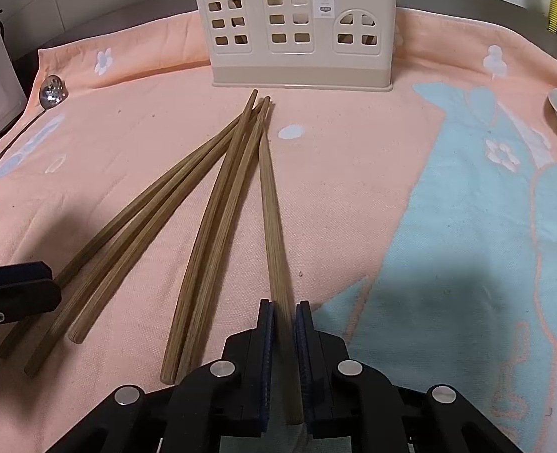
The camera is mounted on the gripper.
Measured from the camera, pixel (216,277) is fourteen centimetres away.
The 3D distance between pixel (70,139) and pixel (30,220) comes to thirteen centimetres.
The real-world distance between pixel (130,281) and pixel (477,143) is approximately twenty-six centimetres.
